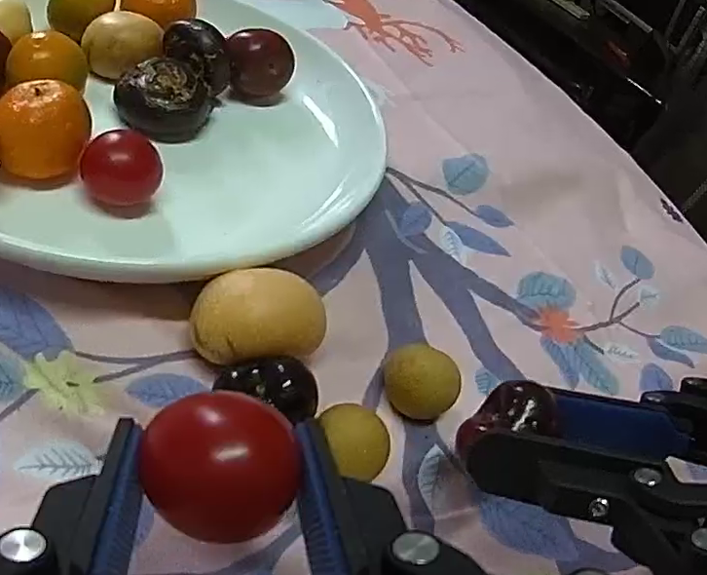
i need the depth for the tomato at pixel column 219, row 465 0.100 m.
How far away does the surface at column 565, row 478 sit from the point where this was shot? 0.136 m.
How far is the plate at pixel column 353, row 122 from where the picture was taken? 0.309 m.
